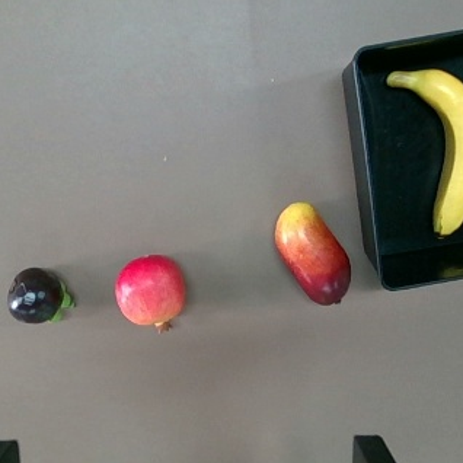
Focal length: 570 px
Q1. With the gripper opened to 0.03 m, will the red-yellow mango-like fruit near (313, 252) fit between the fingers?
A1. No.

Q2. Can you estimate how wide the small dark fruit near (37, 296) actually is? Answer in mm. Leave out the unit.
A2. 61

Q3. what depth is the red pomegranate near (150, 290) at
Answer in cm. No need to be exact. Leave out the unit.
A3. 61

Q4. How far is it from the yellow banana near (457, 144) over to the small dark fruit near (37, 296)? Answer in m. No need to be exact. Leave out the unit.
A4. 0.48

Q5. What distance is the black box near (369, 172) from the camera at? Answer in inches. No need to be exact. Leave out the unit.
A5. 22

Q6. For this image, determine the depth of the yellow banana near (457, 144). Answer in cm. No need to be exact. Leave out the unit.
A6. 61

